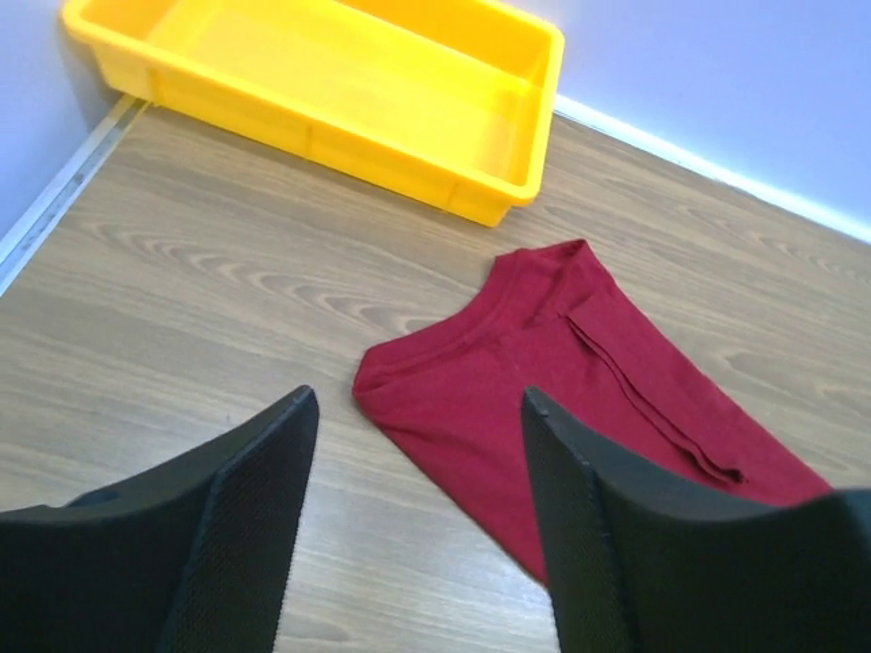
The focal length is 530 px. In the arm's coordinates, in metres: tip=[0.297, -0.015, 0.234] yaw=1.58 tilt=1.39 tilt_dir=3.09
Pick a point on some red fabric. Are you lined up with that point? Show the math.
Red fabric: at (551, 325)
Spot straight below the gripper: (330, 526)
Offset right in the image ≈ 0.161 m
Offset up in the image ≈ 0.160 m
Image right, in the arm's axes = (cos(yaw), sin(yaw)) = (cos(1.58), sin(1.58)) = (-0.009, 1.000)
Image up, in the arm's axes = (-sin(yaw), cos(yaw)) = (-1.000, -0.009)
Move = offset right * image right + offset up * image up = 0.161 * (-0.009, 1.000) + 0.160 * (-1.000, -0.009) = (-0.161, 0.160) m
Goal = tip + move = (0.297, -0.015) + (-0.161, 0.160) = (0.136, 0.145) m
Distance to move = sqrt((-0.161)^2 + 0.160^2) = 0.227 m
Lined up (within 0.02 m)? 0.227 >= 0.02, so no
